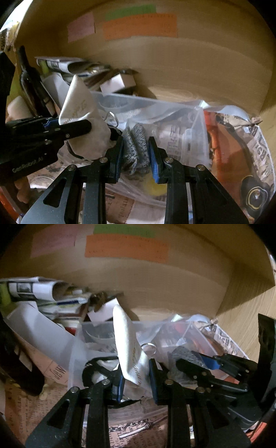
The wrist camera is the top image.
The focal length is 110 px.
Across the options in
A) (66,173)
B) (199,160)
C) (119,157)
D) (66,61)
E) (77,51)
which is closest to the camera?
(66,173)

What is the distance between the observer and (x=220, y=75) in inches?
7.37

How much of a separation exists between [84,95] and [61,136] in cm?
7.1

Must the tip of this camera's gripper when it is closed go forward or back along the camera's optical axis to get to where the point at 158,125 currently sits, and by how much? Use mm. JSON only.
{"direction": "forward", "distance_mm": 110}

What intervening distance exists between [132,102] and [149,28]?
0.614 feet

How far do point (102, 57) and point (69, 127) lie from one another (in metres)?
0.27

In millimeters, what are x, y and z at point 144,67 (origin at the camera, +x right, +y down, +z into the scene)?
(25, -125, 265)

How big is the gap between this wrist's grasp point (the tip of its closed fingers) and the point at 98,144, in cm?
5.3

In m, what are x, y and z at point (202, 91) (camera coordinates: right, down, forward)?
(0.177, -0.059, 0.238)

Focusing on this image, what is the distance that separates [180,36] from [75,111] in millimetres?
256

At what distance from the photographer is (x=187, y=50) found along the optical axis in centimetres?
19.3

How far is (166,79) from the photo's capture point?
262mm

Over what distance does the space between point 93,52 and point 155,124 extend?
11.56 inches

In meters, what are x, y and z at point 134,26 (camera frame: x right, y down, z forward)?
(-0.002, -0.218, 0.200)

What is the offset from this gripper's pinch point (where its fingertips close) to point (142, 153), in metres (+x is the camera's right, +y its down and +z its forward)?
(0.006, 0.003, -0.027)

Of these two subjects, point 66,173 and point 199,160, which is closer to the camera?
point 66,173

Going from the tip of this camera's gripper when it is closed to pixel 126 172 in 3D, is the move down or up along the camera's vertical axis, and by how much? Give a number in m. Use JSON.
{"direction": "down", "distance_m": 0.032}

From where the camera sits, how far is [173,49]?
0.676 ft

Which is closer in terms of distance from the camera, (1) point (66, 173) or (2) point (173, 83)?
(1) point (66, 173)

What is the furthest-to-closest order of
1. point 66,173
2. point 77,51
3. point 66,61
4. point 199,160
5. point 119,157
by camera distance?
point 77,51 → point 66,61 → point 199,160 → point 119,157 → point 66,173

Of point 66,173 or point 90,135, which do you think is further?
point 90,135

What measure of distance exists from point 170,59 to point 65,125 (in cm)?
25.1

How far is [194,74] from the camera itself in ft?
0.72

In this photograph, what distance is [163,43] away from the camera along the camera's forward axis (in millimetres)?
206

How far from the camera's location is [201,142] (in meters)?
0.12

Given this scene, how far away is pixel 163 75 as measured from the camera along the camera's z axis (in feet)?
0.84

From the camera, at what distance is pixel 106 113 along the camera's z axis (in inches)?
10.68
